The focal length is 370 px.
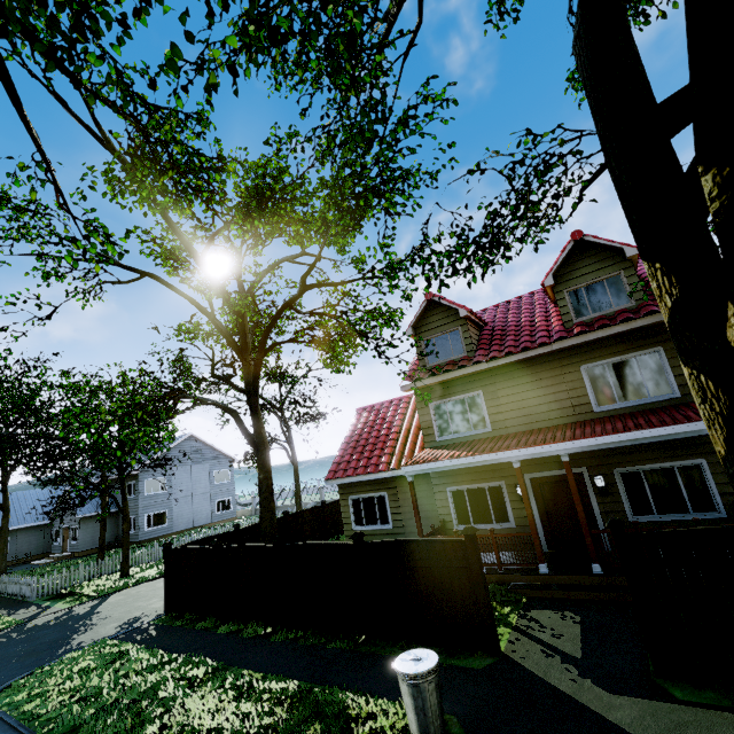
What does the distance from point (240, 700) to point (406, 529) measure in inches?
337

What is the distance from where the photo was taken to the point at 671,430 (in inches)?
319

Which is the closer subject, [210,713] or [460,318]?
[210,713]

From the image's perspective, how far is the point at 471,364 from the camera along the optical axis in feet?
40.3

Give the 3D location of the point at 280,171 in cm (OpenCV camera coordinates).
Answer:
(-331, -747, 1402)

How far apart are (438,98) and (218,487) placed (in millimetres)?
40014

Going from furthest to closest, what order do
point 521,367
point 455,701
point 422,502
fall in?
1. point 422,502
2. point 521,367
3. point 455,701

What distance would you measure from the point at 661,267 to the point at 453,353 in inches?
400

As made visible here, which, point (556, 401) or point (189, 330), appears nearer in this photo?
point (556, 401)

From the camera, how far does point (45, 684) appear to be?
900 cm

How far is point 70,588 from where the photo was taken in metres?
19.0

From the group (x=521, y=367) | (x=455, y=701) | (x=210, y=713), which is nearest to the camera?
(x=455, y=701)

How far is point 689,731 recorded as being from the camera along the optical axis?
459 cm

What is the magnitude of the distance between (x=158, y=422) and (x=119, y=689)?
7334 mm

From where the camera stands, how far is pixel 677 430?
804 cm

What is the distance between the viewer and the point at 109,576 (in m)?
20.4

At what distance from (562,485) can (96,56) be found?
539 inches

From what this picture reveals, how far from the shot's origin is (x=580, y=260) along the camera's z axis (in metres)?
11.3

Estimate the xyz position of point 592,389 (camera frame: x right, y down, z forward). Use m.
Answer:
(6.61, 0.66, 10.77)

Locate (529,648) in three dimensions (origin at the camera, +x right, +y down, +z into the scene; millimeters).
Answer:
(3040, 5274, 6875)

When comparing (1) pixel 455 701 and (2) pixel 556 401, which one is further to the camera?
(2) pixel 556 401

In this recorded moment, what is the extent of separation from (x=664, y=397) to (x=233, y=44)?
11.8m

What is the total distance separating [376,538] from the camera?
15.1 meters
